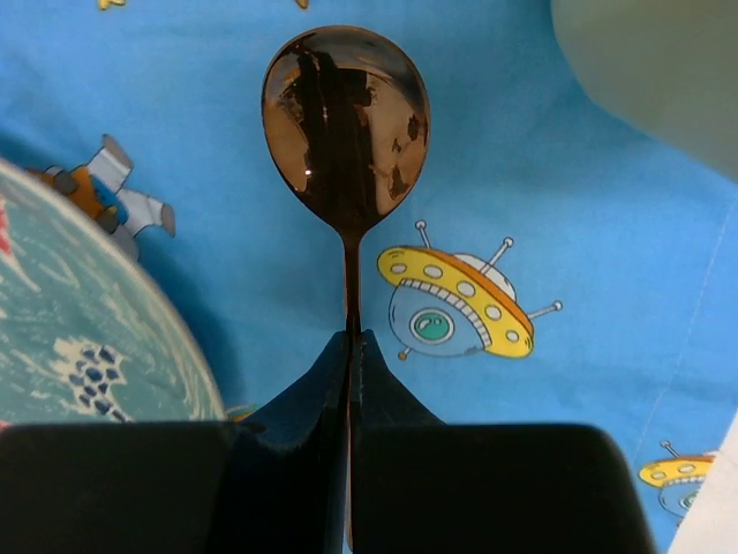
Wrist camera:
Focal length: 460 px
The surface at <260, 139> lies at roughly 138 mm from the camera.
From where the picture was taken, the copper spoon at <347, 115> is about 108 mm away.
Seen from the camera, of the surface at <45, 362> and the surface at <198, 157> the further one is the surface at <45, 362>.
Out of the surface at <247, 25> and the surface at <204, 263>, the one further from the camera is the surface at <204, 263>.
The camera sees the surface at <646, 464> at a depth of 181 mm.
The camera depth at the surface at <13, 358> is 183 mm.
